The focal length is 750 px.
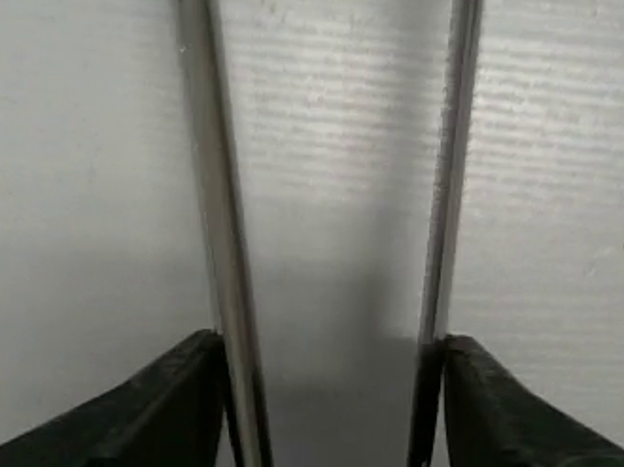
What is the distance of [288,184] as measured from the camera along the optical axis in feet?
0.534

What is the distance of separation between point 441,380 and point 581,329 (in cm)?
3.4

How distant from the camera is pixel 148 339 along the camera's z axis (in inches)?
6.44

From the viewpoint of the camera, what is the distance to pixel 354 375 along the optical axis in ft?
0.536

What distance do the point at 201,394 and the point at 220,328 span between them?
0.109 feet

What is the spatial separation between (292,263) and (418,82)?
48 mm

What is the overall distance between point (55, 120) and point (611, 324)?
130 mm

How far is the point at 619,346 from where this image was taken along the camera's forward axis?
0.162m

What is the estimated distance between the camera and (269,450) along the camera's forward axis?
0.165 meters

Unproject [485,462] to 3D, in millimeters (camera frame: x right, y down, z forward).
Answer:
(24, 32, 100)

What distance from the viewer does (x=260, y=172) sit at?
0.163 meters

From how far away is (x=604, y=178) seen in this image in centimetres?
16.1

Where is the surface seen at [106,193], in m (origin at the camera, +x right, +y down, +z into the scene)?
(-0.044, -0.008, 0.163)

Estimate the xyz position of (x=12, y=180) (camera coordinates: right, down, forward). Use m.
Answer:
(-0.064, -0.011, 0.163)

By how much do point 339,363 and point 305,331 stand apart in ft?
0.034

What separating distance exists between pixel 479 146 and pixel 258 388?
7.2cm

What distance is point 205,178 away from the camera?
0.534 ft

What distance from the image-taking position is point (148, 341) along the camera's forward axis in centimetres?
16.4
